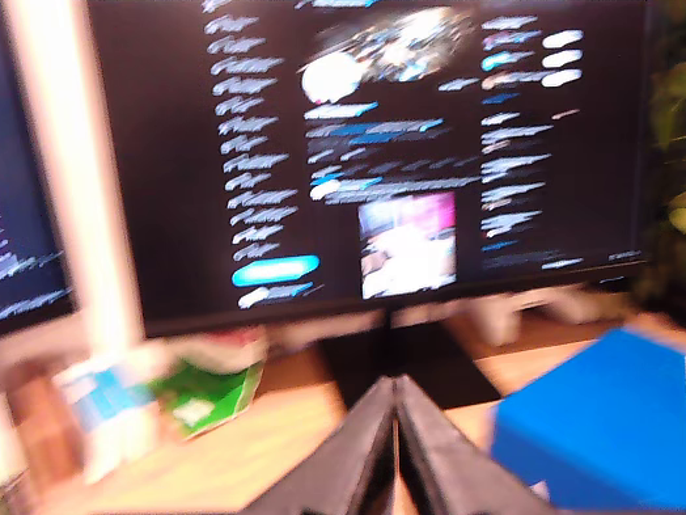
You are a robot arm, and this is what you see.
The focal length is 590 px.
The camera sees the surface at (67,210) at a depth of 57.4 cm.
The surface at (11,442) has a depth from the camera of 52.0 cm.
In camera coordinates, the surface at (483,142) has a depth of 58.1 cm.
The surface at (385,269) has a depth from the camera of 58.8 cm.
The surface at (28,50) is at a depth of 53.3 cm.
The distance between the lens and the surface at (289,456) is 56.3 cm.
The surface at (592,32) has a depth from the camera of 58.2 cm.
